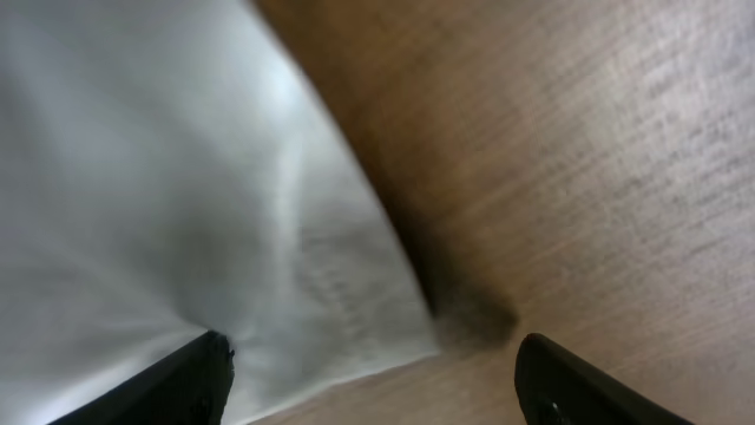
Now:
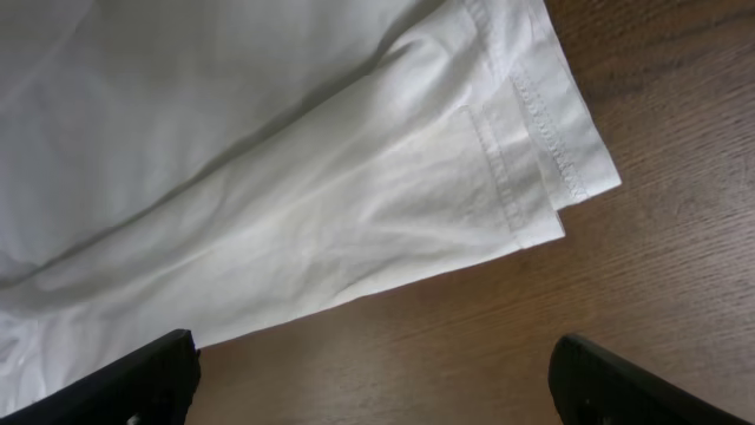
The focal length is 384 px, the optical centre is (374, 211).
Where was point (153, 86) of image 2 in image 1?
out of view
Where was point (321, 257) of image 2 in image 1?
out of view
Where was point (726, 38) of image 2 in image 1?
out of view
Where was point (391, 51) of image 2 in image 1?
out of view
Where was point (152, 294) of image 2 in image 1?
out of view
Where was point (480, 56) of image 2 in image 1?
out of view
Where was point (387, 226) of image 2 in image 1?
out of view
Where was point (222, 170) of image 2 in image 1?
out of view
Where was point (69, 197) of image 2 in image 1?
out of view
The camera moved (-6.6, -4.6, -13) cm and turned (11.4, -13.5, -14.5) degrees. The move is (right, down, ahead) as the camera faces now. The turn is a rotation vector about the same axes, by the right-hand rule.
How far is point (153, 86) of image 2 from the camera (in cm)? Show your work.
Match in image 1: out of view, so can't triangulate
Depth by eye: about 23.1 cm
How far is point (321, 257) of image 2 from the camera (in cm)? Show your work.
Match in image 1: out of view, so can't triangulate
Depth by eye: about 23.5 cm
